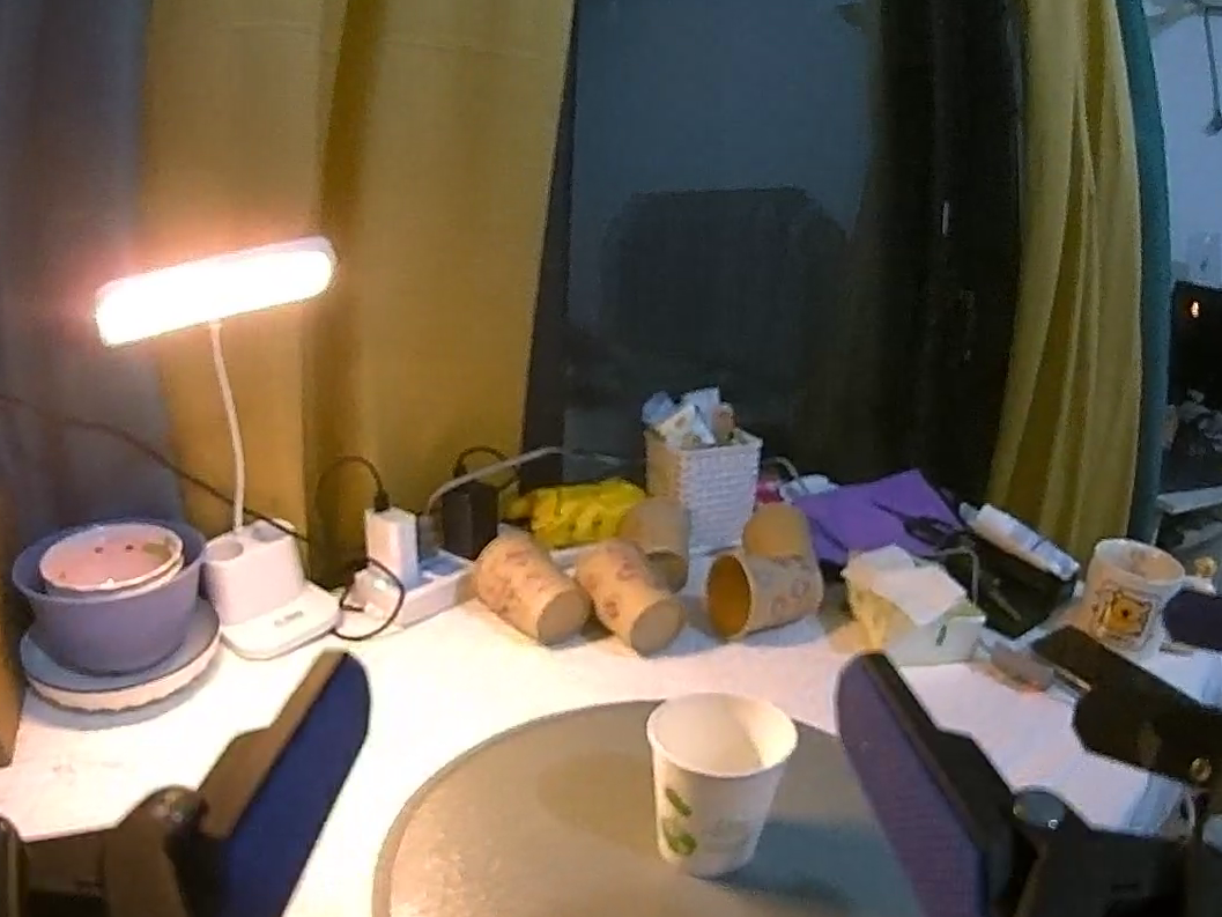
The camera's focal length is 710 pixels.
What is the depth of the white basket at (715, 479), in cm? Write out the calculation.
True span ≈ 11.0 cm
Edges: (703, 447), (705, 552)
Span in the image = √((705 − 703)² + (552 − 447)²) = 105 px
Depth = focal length × true span / span in the image = 710 × 11.0 / 105 = 74.4 cm
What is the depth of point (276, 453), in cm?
54.7
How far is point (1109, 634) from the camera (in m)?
0.493
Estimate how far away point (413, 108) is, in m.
0.512
